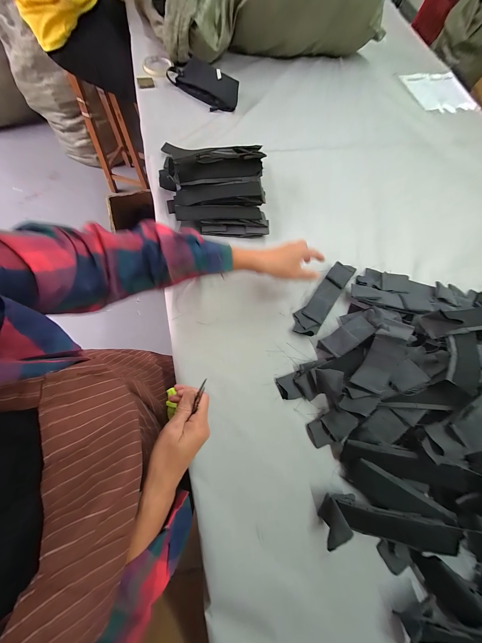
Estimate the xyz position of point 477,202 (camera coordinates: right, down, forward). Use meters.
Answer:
(0.709, -0.357, 0.622)

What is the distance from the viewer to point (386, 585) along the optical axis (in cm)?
29.8

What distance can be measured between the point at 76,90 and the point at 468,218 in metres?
1.786

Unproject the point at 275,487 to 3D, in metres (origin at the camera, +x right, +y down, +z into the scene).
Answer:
(0.055, 0.263, 0.329)

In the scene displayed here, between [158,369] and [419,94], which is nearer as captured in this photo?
[158,369]

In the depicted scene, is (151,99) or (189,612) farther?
(151,99)

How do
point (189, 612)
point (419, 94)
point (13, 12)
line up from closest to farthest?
point (189, 612) → point (419, 94) → point (13, 12)

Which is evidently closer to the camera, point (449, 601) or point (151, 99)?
point (449, 601)

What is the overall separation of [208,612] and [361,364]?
1.382ft

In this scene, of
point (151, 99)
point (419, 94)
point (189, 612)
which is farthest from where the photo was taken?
point (419, 94)

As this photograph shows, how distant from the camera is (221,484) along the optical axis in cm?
31.5

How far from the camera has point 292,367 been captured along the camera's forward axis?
1.298 feet

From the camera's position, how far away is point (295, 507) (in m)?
0.325

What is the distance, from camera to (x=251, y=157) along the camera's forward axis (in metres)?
0.449

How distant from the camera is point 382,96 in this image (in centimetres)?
74.4

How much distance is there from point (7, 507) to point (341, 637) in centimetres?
42.1

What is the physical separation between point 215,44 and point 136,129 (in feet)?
2.318

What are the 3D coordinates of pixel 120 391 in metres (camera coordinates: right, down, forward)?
(-0.146, 0.084, 0.252)

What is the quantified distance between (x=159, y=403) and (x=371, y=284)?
1.659 ft

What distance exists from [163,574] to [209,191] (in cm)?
61.7

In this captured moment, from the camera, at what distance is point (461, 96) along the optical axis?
80.8 cm

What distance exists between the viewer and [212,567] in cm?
29.3

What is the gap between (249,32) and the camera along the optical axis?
65.7 cm
